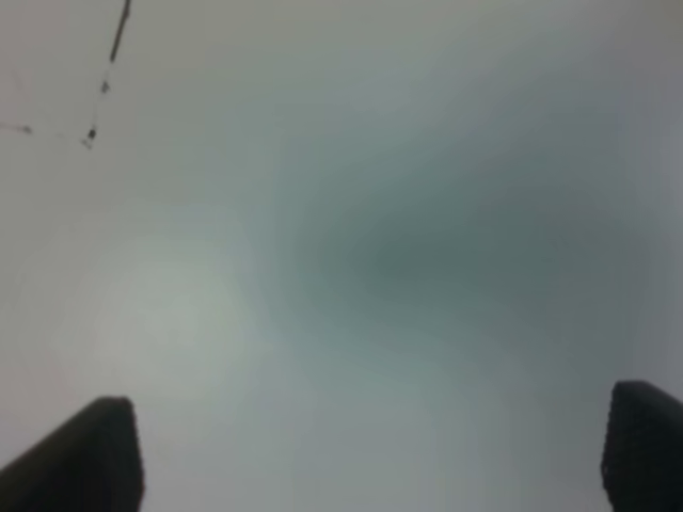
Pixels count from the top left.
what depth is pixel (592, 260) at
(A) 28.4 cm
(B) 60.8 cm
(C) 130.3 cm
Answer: (A)
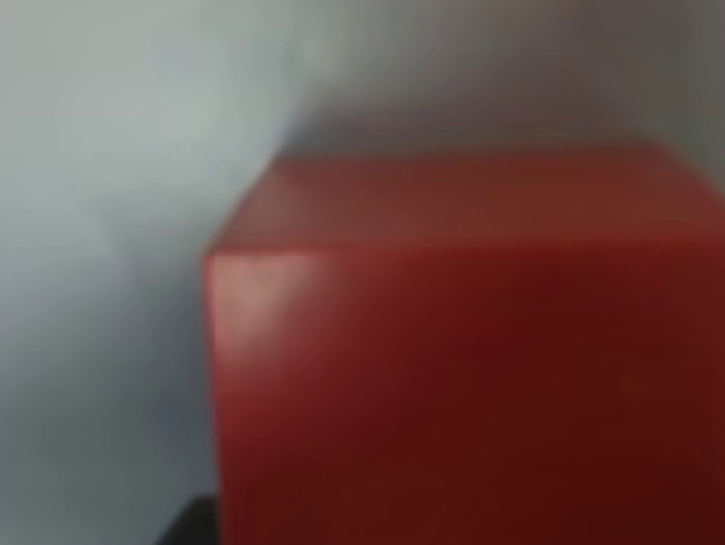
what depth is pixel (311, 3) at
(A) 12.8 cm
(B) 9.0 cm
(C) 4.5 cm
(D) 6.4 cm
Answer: (A)
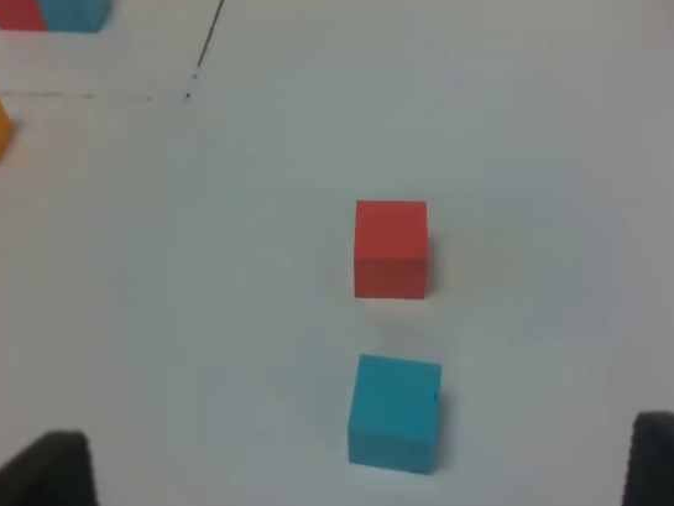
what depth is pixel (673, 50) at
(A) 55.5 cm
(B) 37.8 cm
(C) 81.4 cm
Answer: (A)
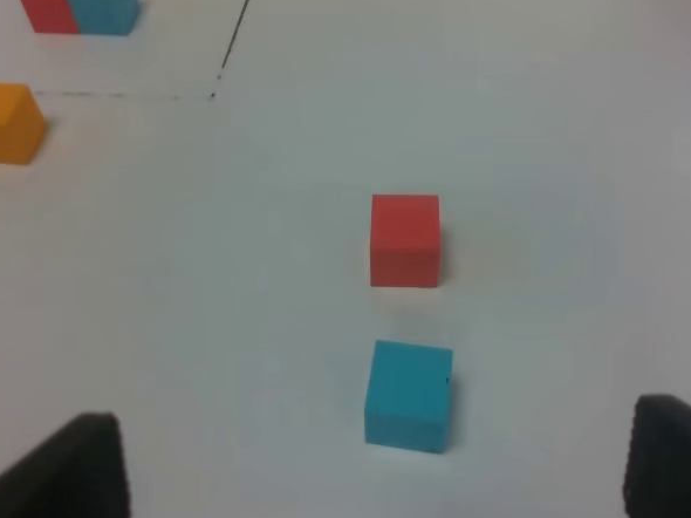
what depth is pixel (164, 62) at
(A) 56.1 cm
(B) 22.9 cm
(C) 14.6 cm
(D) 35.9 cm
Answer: (A)
